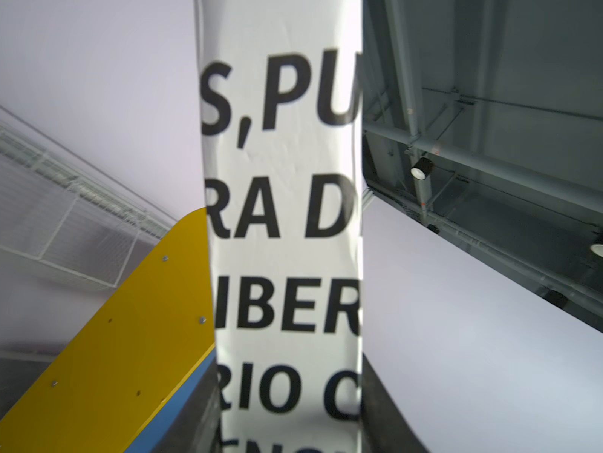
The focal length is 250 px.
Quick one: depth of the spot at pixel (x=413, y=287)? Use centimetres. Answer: 86.2 cm, roughly.
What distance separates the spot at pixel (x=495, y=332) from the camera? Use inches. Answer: It's about 29.0 in away.
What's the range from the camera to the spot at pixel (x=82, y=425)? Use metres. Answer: 0.356 m from the camera.
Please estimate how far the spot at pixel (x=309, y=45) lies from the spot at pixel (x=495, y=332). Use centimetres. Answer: approx 90.7 cm
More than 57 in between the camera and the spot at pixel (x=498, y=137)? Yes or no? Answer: Yes
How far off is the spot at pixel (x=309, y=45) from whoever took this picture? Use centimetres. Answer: Looks like 6.1 cm.
